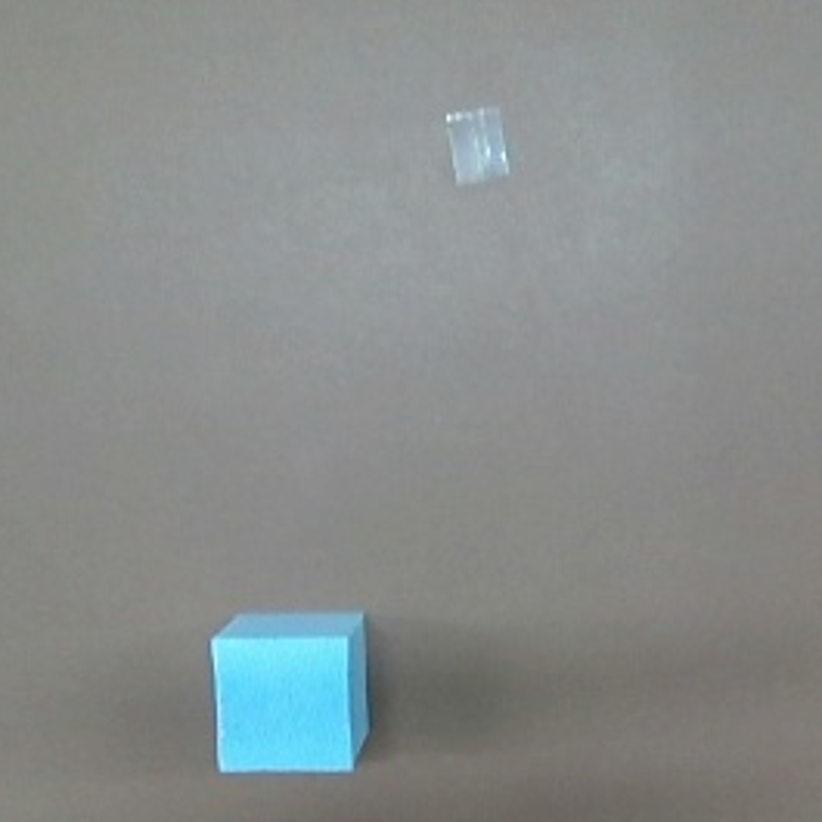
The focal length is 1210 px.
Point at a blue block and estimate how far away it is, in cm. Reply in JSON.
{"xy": [290, 674], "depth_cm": 52.9}
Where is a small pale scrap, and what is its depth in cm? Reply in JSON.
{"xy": [476, 138], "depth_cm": 53.2}
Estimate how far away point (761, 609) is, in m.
0.570
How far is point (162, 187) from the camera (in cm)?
53.7
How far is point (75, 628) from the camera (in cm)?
57.6
